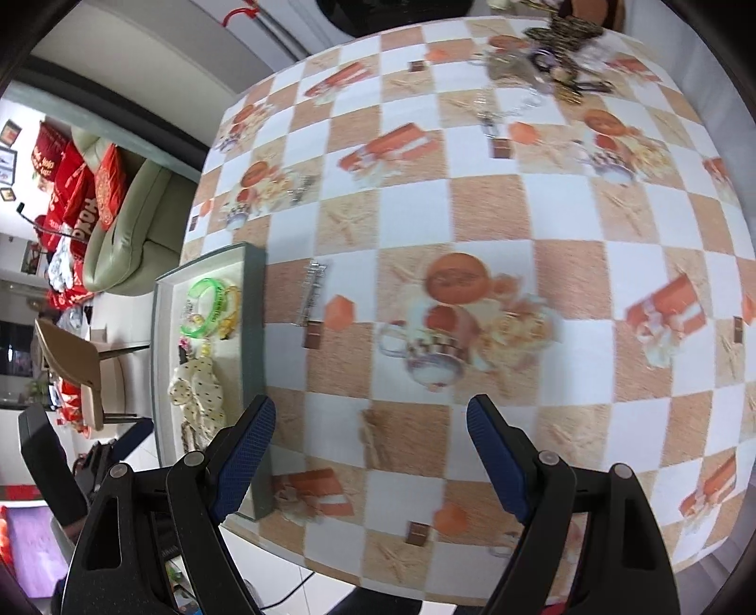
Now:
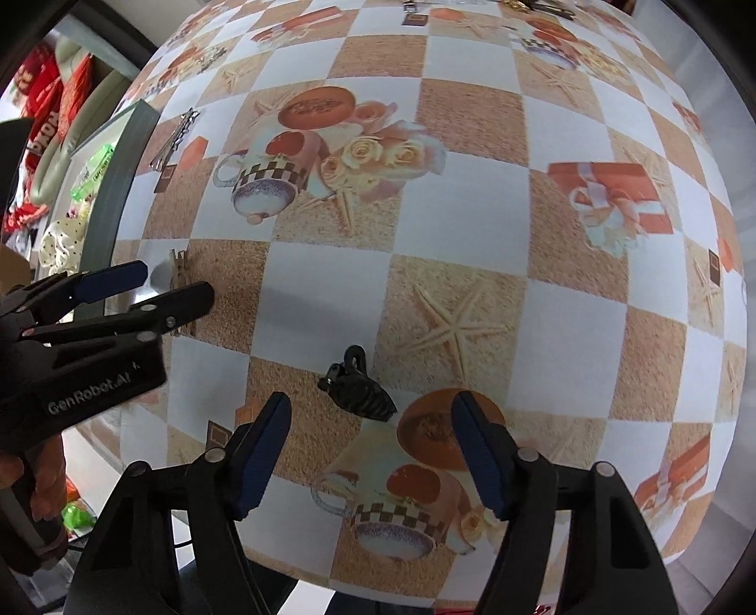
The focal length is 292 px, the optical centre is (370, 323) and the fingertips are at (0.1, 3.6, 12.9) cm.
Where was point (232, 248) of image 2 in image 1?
[418, 410]
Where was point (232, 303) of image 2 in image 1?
[426, 448]
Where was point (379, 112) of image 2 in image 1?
[511, 287]
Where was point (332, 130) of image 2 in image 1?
[477, 306]
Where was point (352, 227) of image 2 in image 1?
[510, 392]
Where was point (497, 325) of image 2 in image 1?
[595, 435]
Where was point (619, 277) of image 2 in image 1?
[666, 381]
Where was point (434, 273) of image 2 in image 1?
[560, 413]
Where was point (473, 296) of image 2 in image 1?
[582, 421]
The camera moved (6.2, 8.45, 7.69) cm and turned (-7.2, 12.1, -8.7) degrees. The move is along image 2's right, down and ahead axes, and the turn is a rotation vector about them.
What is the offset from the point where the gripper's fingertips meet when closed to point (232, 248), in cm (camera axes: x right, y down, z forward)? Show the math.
Same point in image 1: (418, 410)
Lens distortion: too large to triangulate
Depth ≈ 15.3 cm
Right of the camera ≈ -8.1 cm
Down from the camera ≈ -4.3 cm
Offset = (right, down, depth) - fingertips = (-8.1, -4.3, 15.3) - (0.1, 3.6, 12.9) = (-8.2, -7.9, 2.4) cm
Between the fingers? no
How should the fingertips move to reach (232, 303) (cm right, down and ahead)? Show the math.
Same point in image 1: (426, 448)
Lens distortion: too large to triangulate
Depth ≈ 15.1 cm
Right of the camera ≈ -7.8 cm
Down from the camera ≈ -1.1 cm
Offset = (right, down, depth) - fingertips = (-7.8, -1.1, 15.1) - (0.1, 3.6, 12.9) = (-7.9, -4.7, 2.2) cm
Between the fingers? no
